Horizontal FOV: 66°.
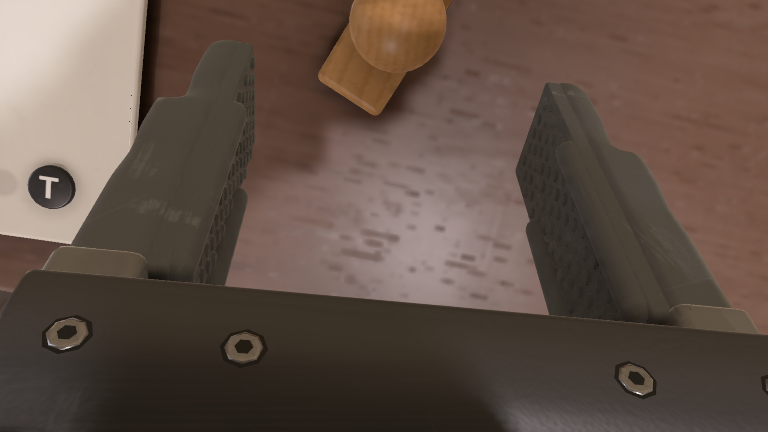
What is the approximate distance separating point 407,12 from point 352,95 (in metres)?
0.068

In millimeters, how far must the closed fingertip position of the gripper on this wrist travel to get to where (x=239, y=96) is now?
44

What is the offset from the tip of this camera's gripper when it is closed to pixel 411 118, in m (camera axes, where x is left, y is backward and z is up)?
(-0.009, -0.109, 0.016)

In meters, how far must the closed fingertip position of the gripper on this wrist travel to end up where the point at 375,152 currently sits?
0.111

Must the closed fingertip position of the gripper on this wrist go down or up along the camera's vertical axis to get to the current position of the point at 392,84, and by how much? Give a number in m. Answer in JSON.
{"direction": "up", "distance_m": 0.027}

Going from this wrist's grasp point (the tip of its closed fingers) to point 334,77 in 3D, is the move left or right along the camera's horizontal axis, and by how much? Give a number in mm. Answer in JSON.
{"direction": "left", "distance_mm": 23}

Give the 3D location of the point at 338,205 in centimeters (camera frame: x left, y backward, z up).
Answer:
(2.1, -26.7, 0.5)

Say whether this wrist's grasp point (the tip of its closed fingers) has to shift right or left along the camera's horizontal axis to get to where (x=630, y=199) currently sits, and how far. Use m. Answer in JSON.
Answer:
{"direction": "right", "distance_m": 0.043}

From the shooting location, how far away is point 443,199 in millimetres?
269

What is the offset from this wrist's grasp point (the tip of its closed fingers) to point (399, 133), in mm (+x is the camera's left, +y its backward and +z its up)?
(-4, -110, 10)

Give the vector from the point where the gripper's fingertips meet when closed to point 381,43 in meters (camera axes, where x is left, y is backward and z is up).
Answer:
(0.004, -0.030, 0.026)

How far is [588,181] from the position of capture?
0.114 m

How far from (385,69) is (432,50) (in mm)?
16

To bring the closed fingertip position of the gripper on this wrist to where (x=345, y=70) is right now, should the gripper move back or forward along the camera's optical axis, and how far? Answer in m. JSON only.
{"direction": "forward", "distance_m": 0.085}

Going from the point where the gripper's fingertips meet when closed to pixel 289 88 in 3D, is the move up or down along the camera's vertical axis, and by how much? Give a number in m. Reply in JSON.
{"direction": "up", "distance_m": 0.028}

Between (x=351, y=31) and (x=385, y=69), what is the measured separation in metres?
0.016

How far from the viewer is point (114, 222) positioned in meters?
0.086

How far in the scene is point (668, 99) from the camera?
0.870 feet

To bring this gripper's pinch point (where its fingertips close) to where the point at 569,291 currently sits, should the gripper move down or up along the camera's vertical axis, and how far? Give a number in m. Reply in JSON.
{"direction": "down", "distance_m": 0.042}

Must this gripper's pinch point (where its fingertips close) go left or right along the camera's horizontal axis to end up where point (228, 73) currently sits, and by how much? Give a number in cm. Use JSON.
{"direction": "left", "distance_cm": 3.6}
